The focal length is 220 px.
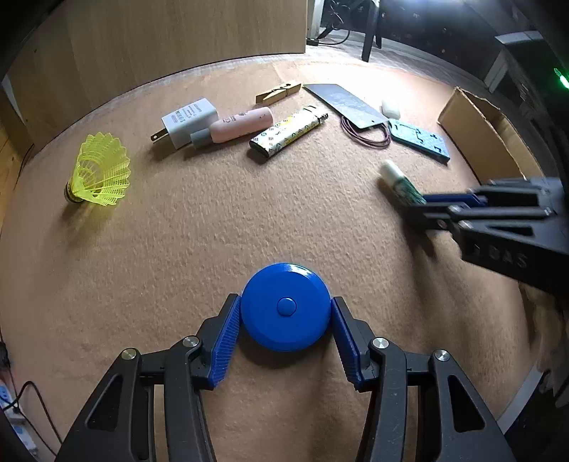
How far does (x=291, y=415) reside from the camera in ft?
0.327

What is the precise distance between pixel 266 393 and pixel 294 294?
63 millimetres

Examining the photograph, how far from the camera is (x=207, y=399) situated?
3.95 inches

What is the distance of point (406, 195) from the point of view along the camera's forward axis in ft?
0.475

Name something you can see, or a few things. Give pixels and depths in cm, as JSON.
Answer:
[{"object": "tan mat", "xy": [213, 220], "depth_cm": 14.3}, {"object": "blue round tape measure", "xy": [285, 307], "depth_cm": 11.0}]

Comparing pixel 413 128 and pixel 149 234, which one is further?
pixel 413 128

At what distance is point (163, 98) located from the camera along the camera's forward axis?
202mm

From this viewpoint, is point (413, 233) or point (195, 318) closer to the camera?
point (195, 318)

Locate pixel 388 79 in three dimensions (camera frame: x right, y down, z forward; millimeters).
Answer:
(166, -263, 252)

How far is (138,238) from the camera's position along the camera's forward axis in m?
0.134

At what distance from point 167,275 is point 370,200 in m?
0.154

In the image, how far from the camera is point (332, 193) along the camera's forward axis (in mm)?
156

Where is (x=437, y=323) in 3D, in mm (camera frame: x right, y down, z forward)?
(111, 60, 123)

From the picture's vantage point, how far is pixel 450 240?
0.149 meters

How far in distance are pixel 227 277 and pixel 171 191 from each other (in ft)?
0.272

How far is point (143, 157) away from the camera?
6.42 inches

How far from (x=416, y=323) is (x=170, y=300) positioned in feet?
0.541

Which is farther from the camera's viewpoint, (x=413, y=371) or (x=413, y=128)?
(x=413, y=128)
